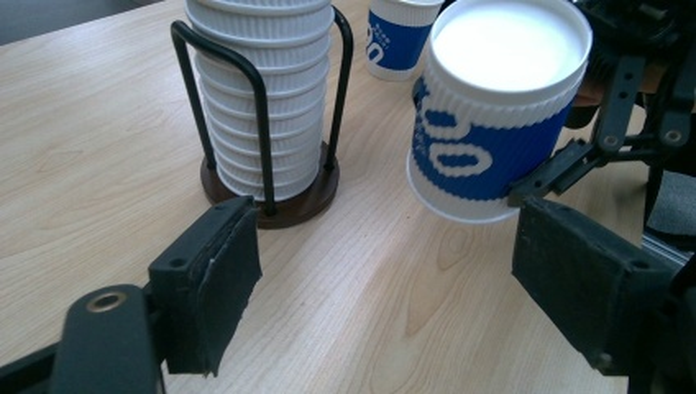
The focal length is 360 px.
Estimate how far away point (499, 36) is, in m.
0.137
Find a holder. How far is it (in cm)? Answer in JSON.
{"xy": [281, 214], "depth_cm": 25.6}
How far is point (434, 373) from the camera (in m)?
0.210
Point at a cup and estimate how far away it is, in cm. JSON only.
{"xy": [506, 61], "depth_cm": 13.2}
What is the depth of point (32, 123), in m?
0.292
